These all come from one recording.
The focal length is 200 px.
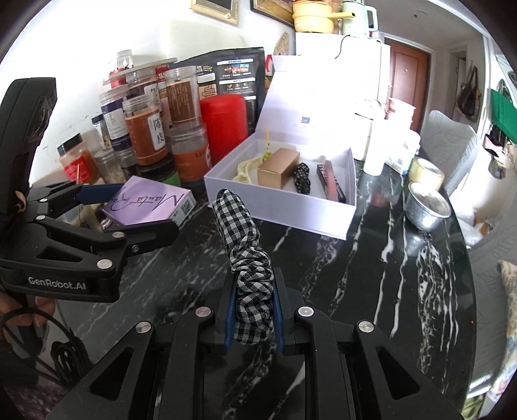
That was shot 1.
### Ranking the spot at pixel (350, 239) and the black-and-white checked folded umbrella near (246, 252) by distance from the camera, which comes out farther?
The spot at pixel (350, 239)

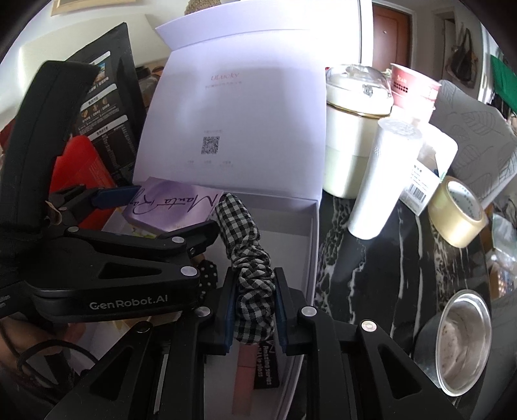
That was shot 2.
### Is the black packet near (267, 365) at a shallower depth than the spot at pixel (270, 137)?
Yes

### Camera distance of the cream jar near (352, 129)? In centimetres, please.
16.3 centimeters

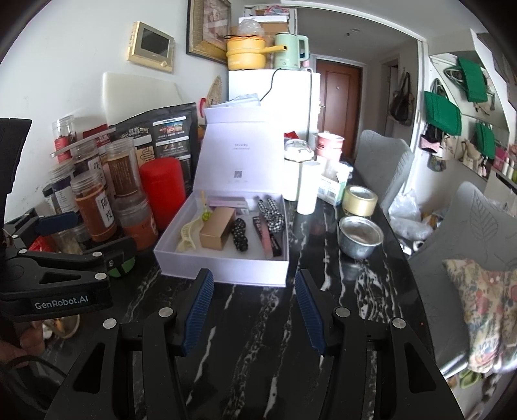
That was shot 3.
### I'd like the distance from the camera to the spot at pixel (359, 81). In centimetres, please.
266.3 centimeters

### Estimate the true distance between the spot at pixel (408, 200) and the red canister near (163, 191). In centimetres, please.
212.3 centimeters

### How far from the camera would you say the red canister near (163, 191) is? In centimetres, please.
38.0 centimeters

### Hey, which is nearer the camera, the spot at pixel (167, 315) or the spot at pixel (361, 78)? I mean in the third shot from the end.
The spot at pixel (167, 315)

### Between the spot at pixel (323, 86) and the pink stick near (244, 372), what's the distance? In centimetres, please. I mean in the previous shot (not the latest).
25.6 centimeters

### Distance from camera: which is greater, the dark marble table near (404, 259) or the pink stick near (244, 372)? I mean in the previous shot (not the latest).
The dark marble table

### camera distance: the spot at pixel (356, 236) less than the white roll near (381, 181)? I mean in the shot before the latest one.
No

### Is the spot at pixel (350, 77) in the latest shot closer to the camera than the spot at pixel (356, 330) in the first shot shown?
No

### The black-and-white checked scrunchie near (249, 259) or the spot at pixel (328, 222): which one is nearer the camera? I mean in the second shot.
The black-and-white checked scrunchie near (249, 259)

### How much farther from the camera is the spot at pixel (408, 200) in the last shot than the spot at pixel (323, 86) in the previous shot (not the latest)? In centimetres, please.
141.1 centimeters

